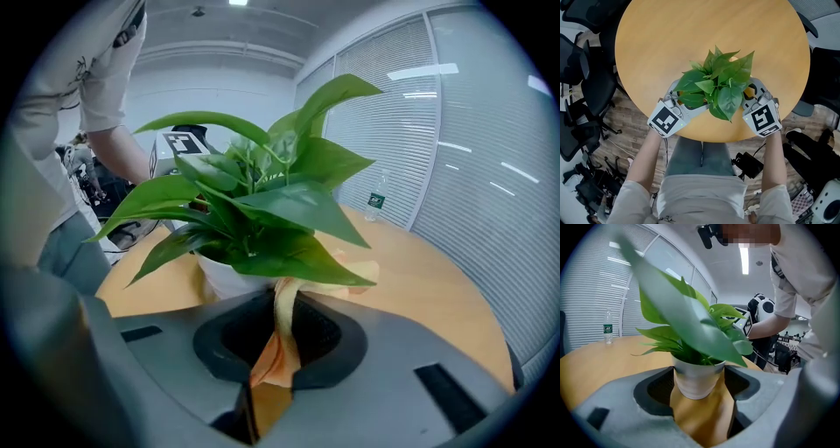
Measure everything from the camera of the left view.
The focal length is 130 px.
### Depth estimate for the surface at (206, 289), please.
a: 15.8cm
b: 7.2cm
a

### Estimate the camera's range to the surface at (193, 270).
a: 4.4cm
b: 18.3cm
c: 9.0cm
b

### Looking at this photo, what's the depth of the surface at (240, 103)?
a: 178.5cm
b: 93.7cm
a

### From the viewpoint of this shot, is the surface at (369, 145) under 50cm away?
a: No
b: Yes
a

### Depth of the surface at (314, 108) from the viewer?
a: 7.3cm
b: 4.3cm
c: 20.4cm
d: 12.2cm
a

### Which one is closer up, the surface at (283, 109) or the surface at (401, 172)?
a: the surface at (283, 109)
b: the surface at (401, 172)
b

